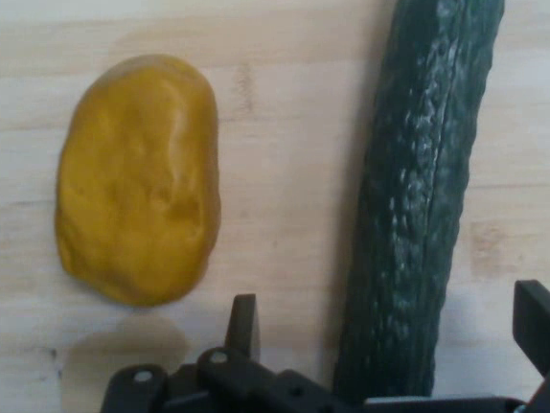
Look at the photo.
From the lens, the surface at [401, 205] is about 0.197 meters away.
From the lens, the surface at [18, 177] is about 0.247 meters away.
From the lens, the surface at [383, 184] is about 0.201 meters away.
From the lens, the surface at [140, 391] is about 0.114 meters away.
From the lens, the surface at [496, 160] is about 0.234 meters away.
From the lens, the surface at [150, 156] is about 0.192 meters away.
